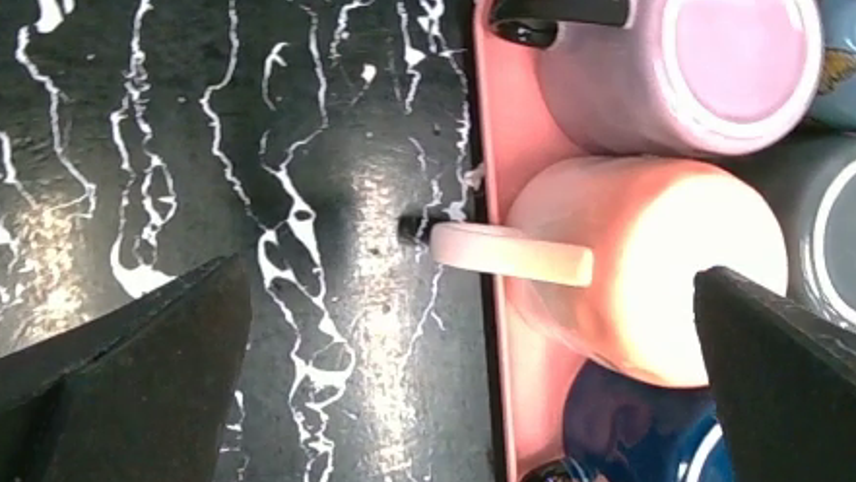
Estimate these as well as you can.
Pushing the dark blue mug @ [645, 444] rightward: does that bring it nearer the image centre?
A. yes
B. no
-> B.
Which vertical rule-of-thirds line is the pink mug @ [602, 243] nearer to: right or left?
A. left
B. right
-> B.
